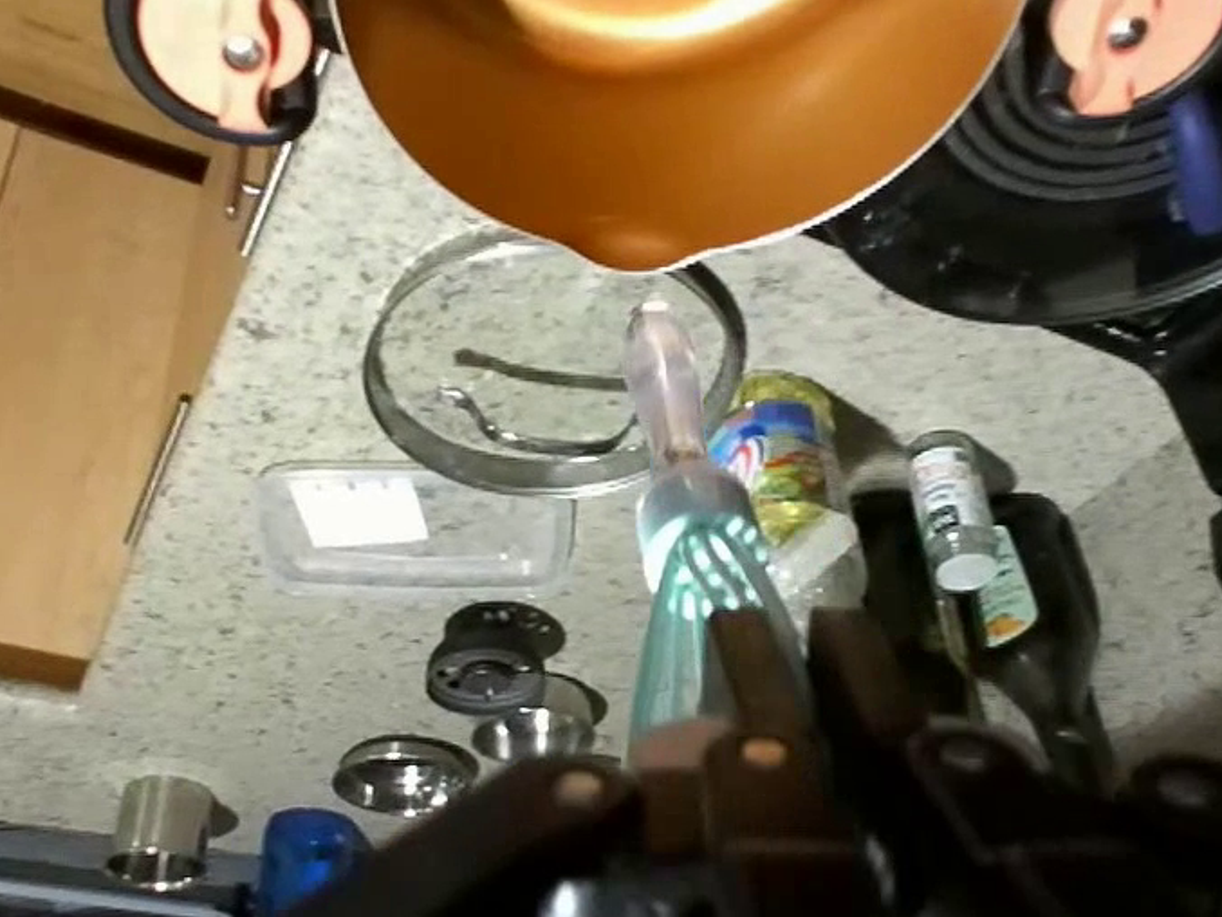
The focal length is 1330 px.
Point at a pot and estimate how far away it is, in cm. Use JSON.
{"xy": [666, 67], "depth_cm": 56.7}
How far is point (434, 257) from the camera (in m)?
0.741
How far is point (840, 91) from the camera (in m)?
0.518
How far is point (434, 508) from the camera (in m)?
0.920
